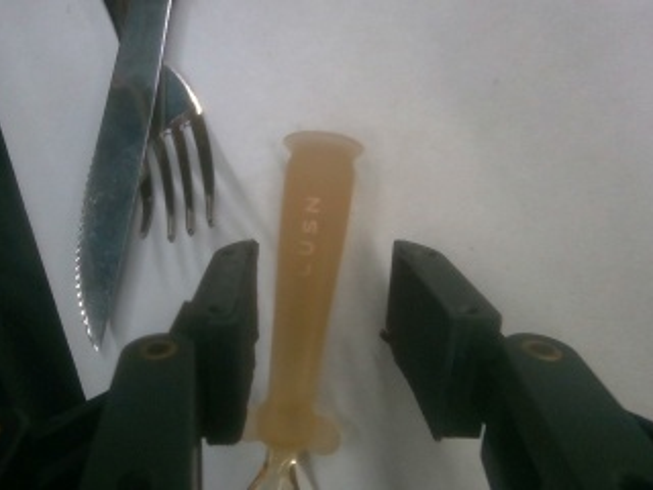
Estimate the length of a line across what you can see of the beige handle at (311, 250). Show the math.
Actual span ≈ 8.3 cm
Edges: (291, 450), (324, 133)
Span in pixels = √((324 - 291)² + (450 - 133)²) = 319 px
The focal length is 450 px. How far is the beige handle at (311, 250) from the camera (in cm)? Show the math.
Depth = focal length · actual span / span in pixels = 450 · 8.3 / 319 = 11.7 cm
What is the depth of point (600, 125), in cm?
11.8
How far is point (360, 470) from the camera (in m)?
0.12
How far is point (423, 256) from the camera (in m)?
0.09
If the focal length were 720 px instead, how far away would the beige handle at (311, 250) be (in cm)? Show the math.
Depth = focal length · actual span / span in pixels = 720 · 8.3 / 319 = 18.7 cm
